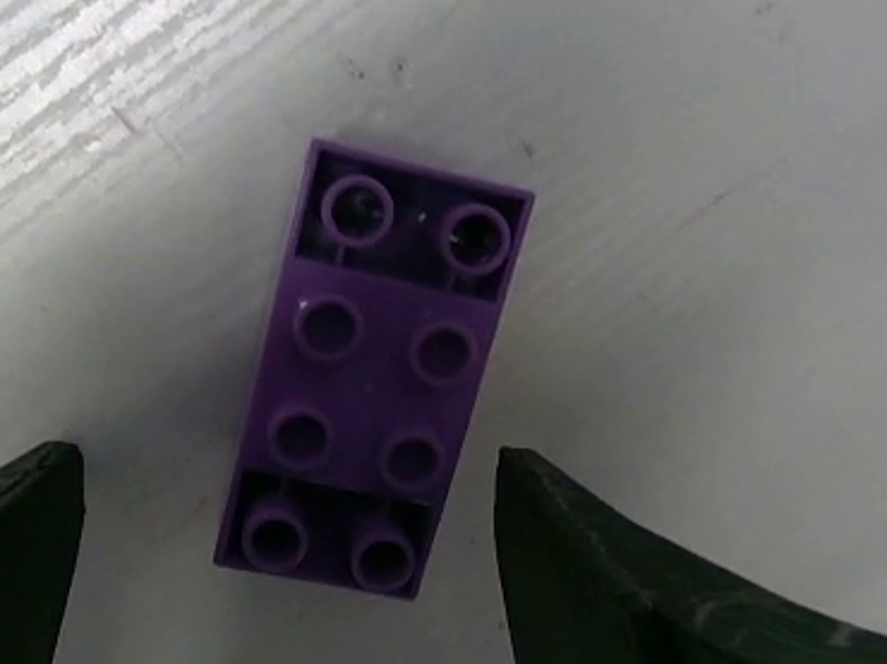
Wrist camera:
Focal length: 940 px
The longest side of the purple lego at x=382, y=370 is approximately 0.061 m.
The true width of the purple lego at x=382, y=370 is 0.030 m.
